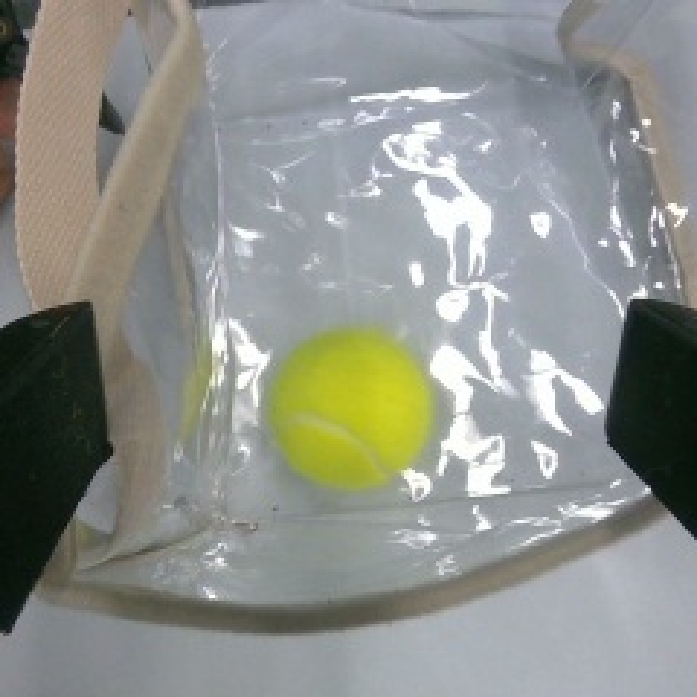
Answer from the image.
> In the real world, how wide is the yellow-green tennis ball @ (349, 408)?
3.0 in
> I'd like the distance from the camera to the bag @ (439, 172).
12.5 in
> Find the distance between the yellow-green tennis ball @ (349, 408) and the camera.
11.4 in
